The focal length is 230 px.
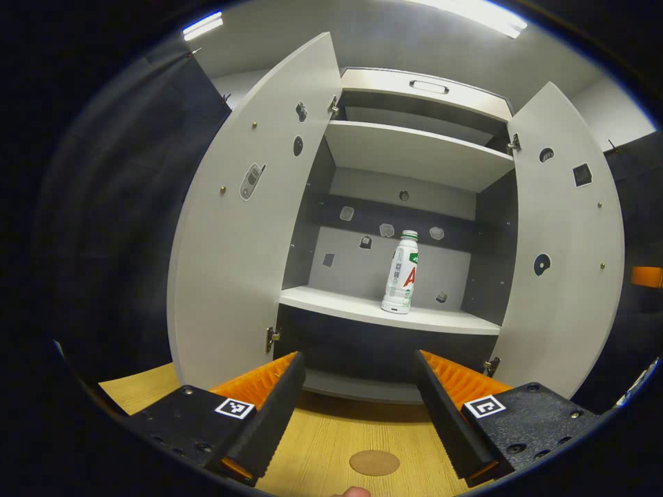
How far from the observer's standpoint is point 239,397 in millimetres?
82

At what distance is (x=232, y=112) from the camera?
7.03 inches

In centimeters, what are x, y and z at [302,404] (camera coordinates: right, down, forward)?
(-8.9, 44.0, 42.1)

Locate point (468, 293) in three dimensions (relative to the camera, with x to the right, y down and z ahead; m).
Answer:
(0.409, 0.156, 0.560)

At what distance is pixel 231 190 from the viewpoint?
0.713 feet

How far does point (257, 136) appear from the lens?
0.226 meters

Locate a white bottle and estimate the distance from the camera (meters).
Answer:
(401, 272), 0.443 meters

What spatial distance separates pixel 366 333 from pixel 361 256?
26.4 centimetres

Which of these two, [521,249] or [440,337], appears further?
[440,337]

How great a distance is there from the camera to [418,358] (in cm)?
12.6

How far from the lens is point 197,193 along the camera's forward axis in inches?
6.70

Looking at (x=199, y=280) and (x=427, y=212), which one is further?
(x=427, y=212)

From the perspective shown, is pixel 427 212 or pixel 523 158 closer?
pixel 523 158

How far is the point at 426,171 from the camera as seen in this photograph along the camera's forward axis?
1.907 feet

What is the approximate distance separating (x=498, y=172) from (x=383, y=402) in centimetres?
70.0

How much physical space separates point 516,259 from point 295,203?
464 mm

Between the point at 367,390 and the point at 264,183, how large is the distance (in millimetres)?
491

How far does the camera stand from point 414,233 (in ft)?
1.481
